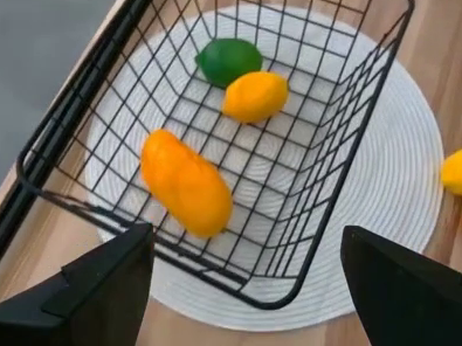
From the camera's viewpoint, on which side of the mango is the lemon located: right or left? Right
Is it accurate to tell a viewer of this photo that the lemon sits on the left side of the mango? No
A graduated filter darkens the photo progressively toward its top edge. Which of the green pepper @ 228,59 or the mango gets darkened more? The green pepper
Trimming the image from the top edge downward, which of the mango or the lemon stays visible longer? The mango
